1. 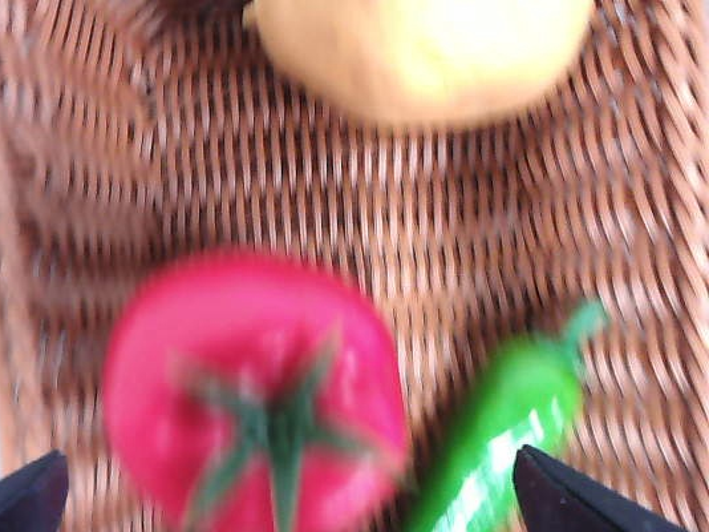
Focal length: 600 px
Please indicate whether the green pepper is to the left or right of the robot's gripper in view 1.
Right.
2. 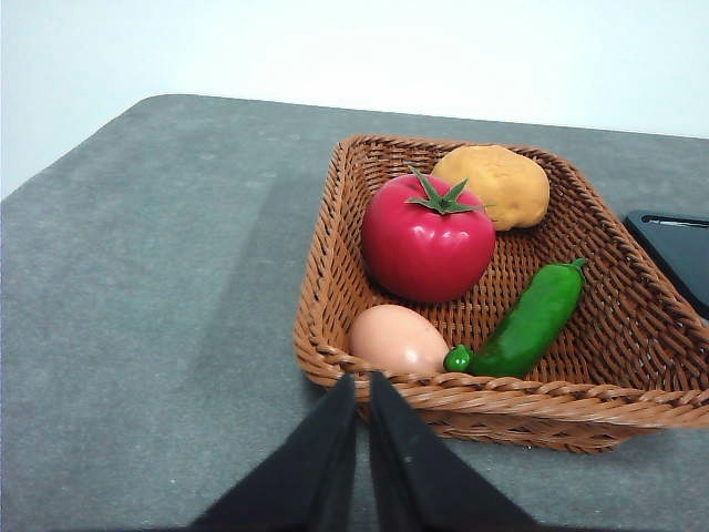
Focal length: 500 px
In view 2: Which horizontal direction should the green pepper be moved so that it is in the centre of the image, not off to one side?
Left.
